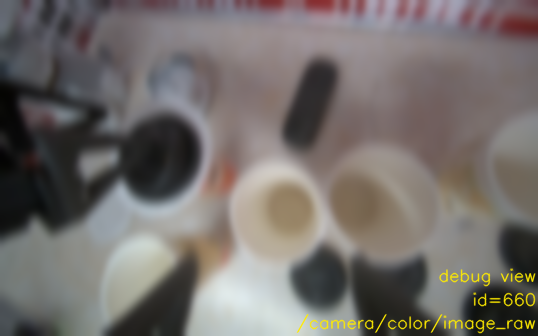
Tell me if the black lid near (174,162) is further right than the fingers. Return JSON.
{"answer": false}

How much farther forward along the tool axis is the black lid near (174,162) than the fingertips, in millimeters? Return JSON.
{"answer_mm": 99}

